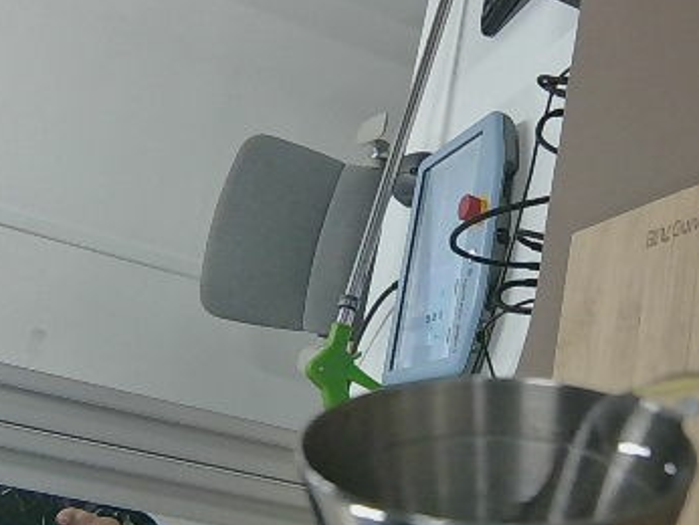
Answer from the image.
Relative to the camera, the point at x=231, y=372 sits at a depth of 100in.
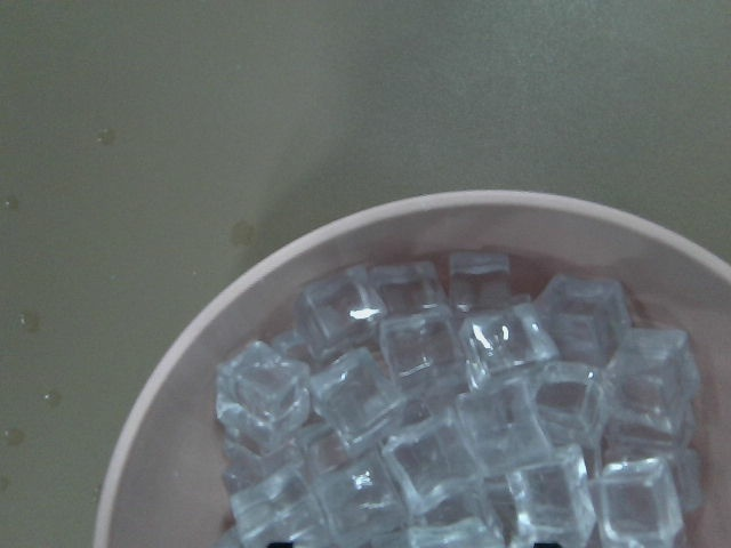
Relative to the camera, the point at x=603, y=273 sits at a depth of 6in.
